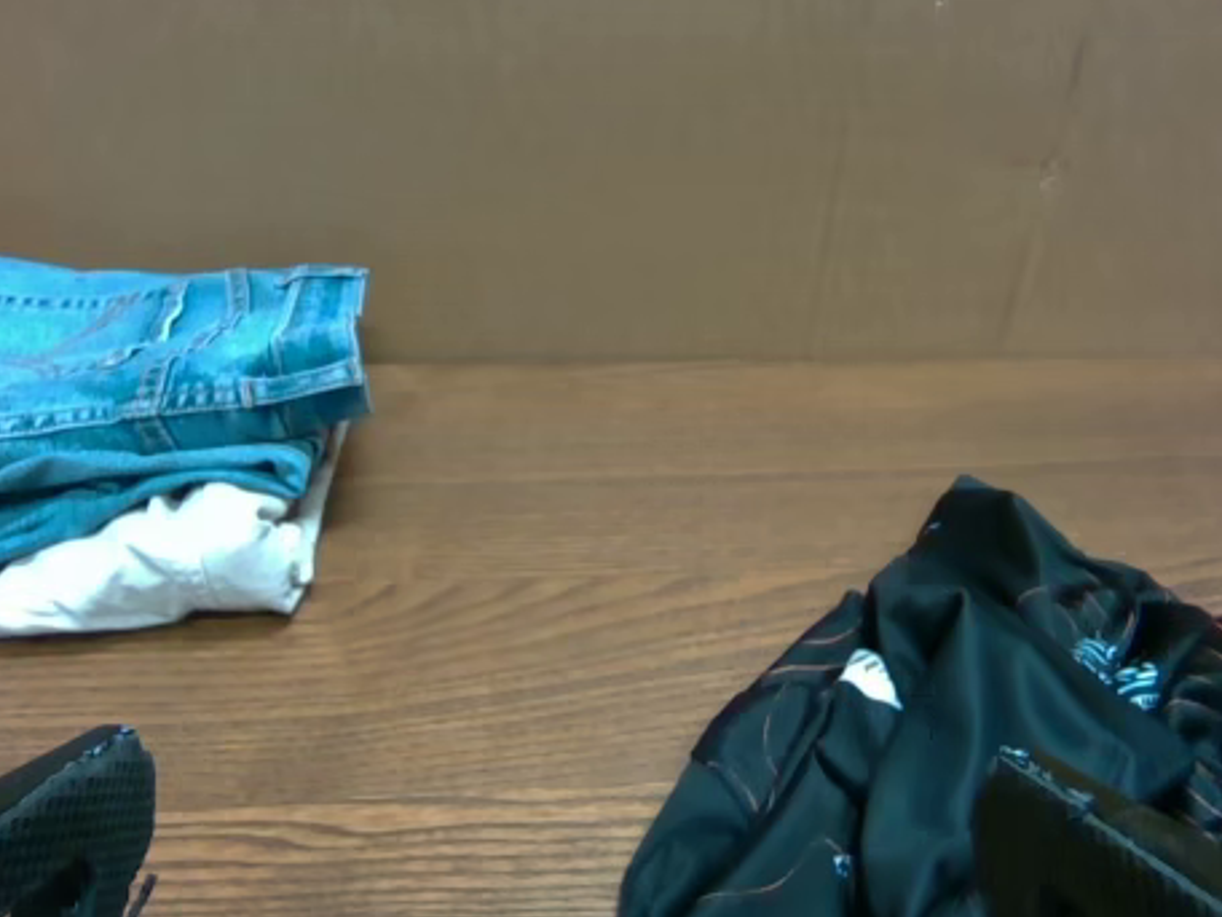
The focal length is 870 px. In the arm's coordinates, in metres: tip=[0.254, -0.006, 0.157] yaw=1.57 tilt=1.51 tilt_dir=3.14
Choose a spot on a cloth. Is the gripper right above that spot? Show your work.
Cloth: pixel (810, 840)
Going straight down, the gripper lands: below the image
Error right in the image ≈ 0.077 m
Error up in the image ≈ 0.108 m
Image right, in the arm's axes = (cos(yaw), sin(yaw)) = (cos(1.57), sin(1.57)) = (0.001, 1.000)
Image up, in the arm's axes = (-sin(yaw), cos(yaw)) = (-1.000, 0.001)
Move = error right * image right + error up * image up = 0.077 * (0.001, 1.000) + 0.108 * (-1.000, 0.001) = (-0.108, 0.077) m
New position = tip + move = (0.254, -0.006) + (-0.108, 0.077) = (0.146, 0.071) m
Distance to move = sqrt((-0.108)^2 + 0.077^2) = 0.133 m
Lined up (within 0.02 m)? 0.133 >= 0.02, so no
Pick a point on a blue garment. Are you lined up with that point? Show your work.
Blue garment: pixel (52, 390)
Going straight down, the gripper lands: below the image
Error right in the image ≈ -0.233 m
Error up in the image ≈ 0.290 m
Image right, in the arm's axes = (cos(yaw), sin(yaw)) = (cos(1.57), sin(1.57)) = (0.001, 1.000)
Image up, in the arm's axes = (-sin(yaw), cos(yaw)) = (-1.000, 0.001)
Move = error right * image right + error up * image up = -0.233 * (0.001, 1.000) + 0.290 * (-1.000, 0.001) = (-0.290, -0.233) m
New position = tip + move = (0.254, -0.006) + (-0.290, -0.233) = (-0.036, -0.239) m
Distance to move = sqrt((-0.290)^2 + (-0.233)^2) = 0.372 m
Lined up (within 0.02 m)? 0.372 >= 0.02, so no
